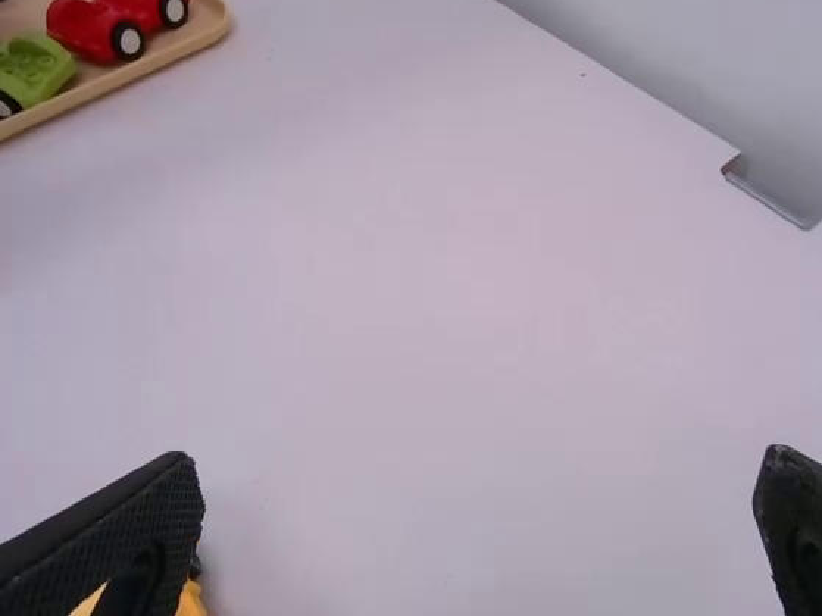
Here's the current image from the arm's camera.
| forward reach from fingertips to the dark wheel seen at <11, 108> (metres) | 0.302 |
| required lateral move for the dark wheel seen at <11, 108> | left |
